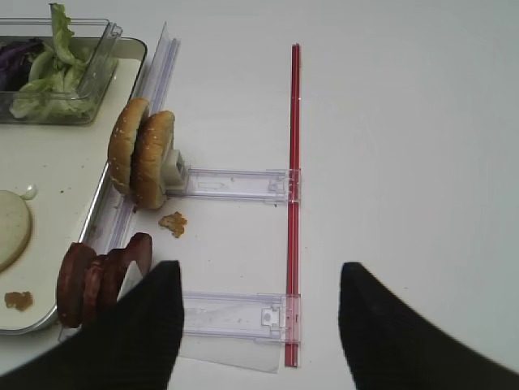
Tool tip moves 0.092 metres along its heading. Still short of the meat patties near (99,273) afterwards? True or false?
True
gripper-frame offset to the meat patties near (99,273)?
0.117 metres to the left / 0.094 metres down / 0.148 metres forward
